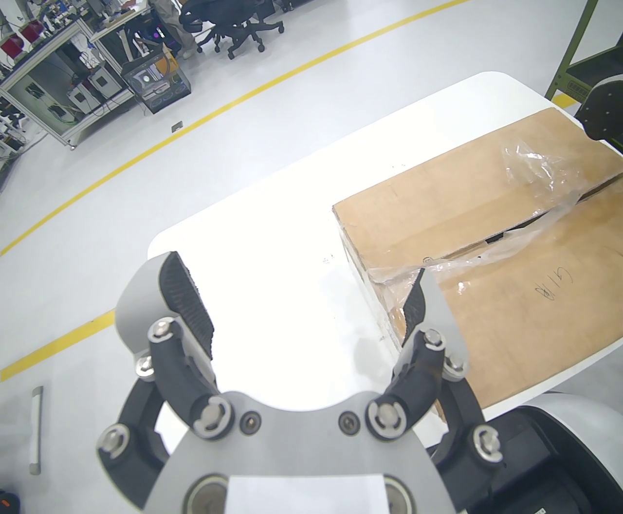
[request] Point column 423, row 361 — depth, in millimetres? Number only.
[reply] 78
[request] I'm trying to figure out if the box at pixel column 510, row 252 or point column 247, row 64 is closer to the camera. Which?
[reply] box at pixel column 510, row 252
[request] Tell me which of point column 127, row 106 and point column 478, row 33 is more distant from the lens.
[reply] point column 127, row 106
